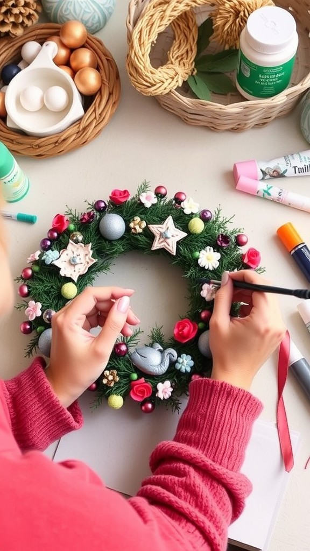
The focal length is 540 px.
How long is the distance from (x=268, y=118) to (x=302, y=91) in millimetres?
64

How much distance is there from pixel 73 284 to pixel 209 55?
1.26 ft

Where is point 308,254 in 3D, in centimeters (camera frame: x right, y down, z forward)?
(20, -3, 72)

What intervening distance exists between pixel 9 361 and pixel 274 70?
0.52m

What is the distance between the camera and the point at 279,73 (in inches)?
27.5

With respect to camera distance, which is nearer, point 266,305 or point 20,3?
point 266,305

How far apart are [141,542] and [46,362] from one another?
0.99 feet

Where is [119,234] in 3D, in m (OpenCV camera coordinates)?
(-0.05, -0.05, 0.72)

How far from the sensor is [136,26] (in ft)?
2.35

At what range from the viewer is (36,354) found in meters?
0.73

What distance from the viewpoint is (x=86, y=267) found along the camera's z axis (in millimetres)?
715

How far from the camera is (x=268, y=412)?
0.69 meters

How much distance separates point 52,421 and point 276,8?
59 centimetres

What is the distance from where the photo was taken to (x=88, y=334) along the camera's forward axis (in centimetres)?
65

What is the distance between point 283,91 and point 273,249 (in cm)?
21

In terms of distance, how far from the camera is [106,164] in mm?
803

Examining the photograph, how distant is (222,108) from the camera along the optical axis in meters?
0.71

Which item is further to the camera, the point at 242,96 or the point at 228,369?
the point at 242,96

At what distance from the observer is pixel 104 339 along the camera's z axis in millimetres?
625

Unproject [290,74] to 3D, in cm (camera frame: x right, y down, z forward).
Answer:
(18, -27, 72)

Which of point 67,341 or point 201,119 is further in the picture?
point 201,119
